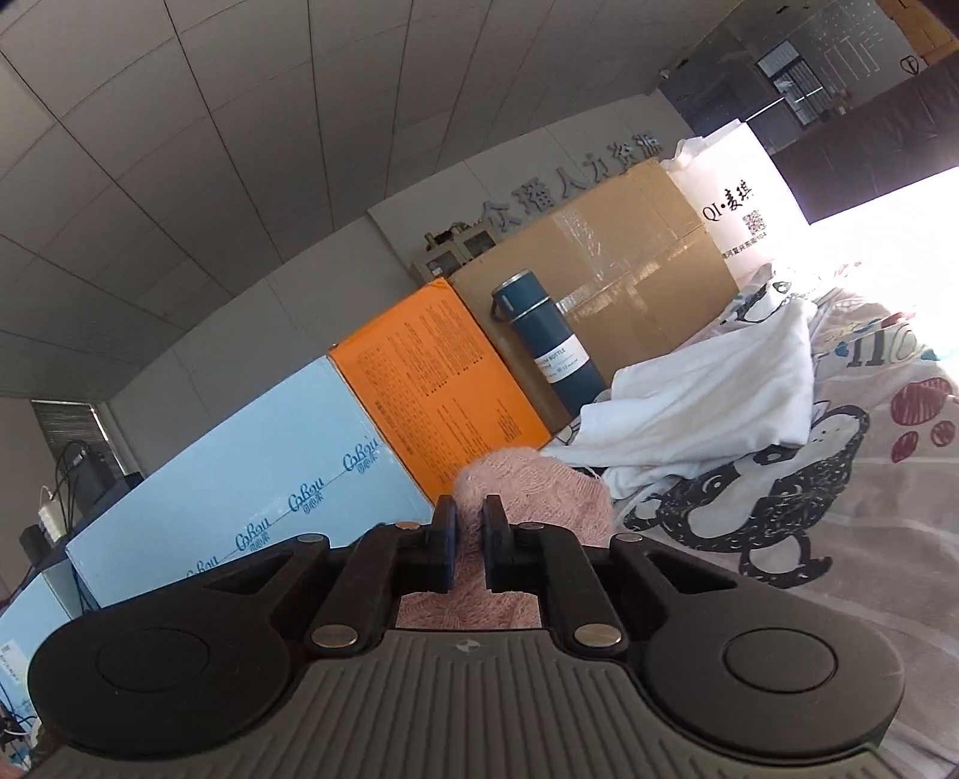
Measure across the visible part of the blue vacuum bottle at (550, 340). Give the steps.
Actual span ≈ 6.1 cm
Endpoints: (531, 355), (569, 327)
Span in the image = √((569 − 531)² + (355 − 327)²) = 47 px
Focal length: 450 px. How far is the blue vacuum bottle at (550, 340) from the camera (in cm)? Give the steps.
Depth = focal length × actual span / span in the image = 450 × 6.1 / 47 = 58.4 cm
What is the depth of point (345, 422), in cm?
54.7
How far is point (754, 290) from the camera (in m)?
0.547
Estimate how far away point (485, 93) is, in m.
3.086
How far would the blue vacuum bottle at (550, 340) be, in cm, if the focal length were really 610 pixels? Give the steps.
Depth = focal length × actual span / span in the image = 610 × 6.1 / 47 = 79.2 cm
